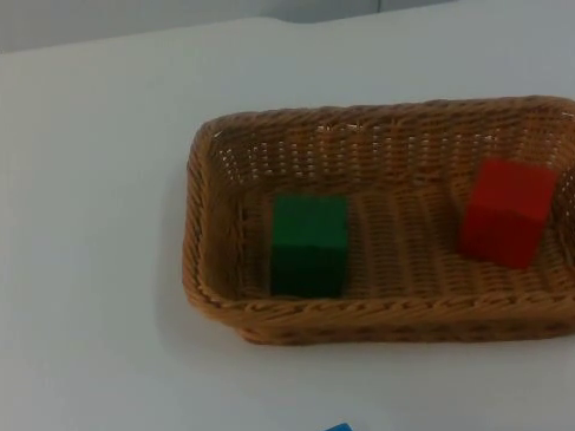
longest extent of the red cube at x=511, y=197	6.8 centimetres
est. distance the red cube at x=511, y=197 to the basket at x=403, y=162	10.1 centimetres
the basket at x=403, y=162-the red cube at x=511, y=197 closer to camera	the red cube
